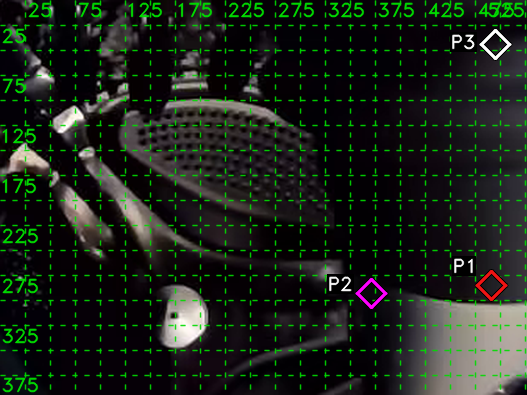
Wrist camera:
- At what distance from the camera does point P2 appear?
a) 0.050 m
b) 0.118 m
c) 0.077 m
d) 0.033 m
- c
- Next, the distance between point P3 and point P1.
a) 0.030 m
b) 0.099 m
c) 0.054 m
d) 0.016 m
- a
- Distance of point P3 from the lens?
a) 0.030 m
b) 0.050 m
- b
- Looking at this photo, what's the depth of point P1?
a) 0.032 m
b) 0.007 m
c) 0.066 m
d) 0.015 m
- c
